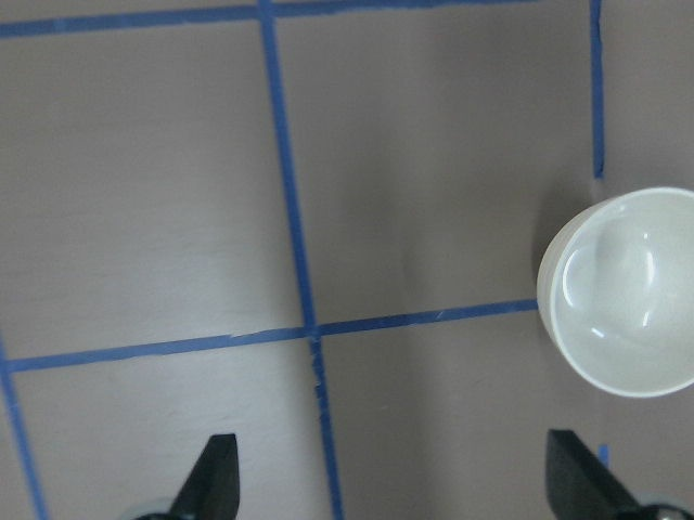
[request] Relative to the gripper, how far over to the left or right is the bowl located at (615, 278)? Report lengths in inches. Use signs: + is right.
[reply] +8.0
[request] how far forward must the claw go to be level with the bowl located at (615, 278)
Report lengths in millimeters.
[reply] 255
